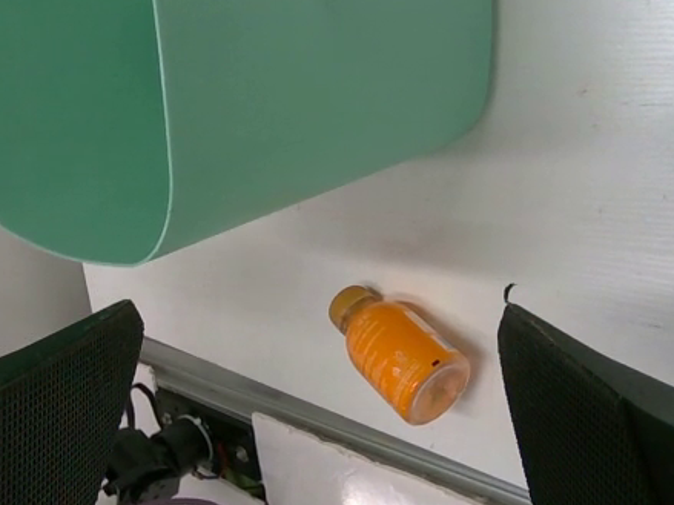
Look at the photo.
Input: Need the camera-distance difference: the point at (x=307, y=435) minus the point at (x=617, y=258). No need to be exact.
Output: The point at (x=307, y=435) sits 10 in further back.
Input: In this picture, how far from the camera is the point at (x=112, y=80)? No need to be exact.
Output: Estimated at 15 in.
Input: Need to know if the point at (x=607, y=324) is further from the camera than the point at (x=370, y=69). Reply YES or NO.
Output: YES
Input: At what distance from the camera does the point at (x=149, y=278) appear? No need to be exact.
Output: That's 30 in.
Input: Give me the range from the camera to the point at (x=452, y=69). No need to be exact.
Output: Around 13 in.
